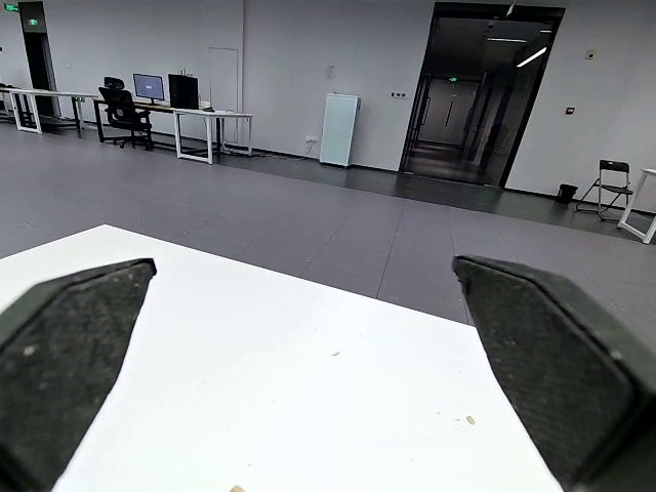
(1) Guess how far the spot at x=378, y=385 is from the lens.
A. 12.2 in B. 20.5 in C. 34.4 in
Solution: A. 12.2 in
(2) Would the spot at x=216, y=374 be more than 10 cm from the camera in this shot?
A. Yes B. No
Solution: A. Yes
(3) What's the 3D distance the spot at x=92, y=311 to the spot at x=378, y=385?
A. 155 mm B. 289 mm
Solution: B. 289 mm
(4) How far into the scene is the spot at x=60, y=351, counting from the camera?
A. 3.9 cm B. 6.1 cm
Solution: B. 6.1 cm
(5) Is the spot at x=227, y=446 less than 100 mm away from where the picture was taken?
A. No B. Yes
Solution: A. No
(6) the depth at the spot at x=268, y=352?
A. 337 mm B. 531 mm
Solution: A. 337 mm
